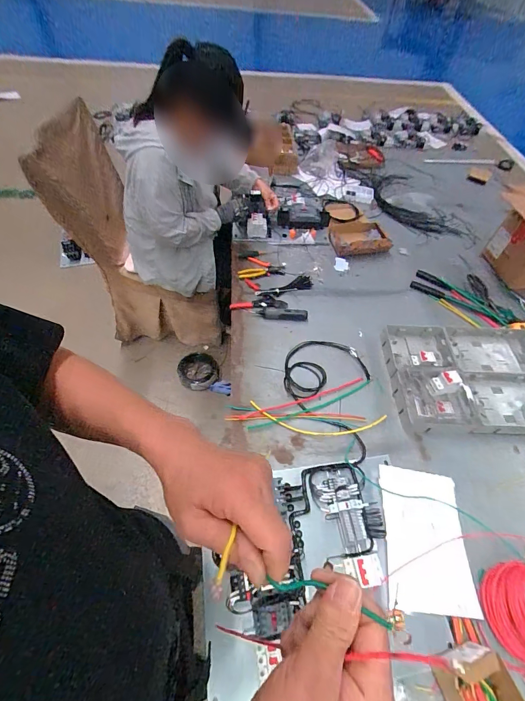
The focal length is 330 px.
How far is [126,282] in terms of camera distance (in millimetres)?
1482

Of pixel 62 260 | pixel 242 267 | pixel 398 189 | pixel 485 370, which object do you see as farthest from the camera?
pixel 62 260

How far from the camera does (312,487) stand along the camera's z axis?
814 mm

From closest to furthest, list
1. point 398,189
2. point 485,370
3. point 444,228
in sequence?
point 485,370
point 444,228
point 398,189

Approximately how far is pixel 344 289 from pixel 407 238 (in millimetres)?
405

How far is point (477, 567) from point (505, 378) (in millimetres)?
550

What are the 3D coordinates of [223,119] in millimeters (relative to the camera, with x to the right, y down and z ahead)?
(-113, -685, 996)

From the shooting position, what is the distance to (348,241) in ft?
4.338

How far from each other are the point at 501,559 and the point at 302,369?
0.652 m

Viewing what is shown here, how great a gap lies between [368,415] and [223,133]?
0.991m

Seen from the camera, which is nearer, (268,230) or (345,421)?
(345,421)

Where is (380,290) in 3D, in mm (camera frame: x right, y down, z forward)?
(439, -222, 1236)

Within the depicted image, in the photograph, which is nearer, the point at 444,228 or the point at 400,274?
the point at 400,274

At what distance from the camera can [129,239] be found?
52.40 inches

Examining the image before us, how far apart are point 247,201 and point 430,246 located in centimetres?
76.2

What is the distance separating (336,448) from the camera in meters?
0.896

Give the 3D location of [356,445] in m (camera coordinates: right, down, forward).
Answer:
(0.256, 0.259, 0.904)

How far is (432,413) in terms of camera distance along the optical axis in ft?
2.966

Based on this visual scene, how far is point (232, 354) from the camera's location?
1044 millimetres

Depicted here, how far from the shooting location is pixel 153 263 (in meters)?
1.365

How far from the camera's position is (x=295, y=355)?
3.452ft

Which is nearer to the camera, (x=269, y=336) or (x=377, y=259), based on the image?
(x=269, y=336)

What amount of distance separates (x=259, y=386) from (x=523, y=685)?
0.844 meters
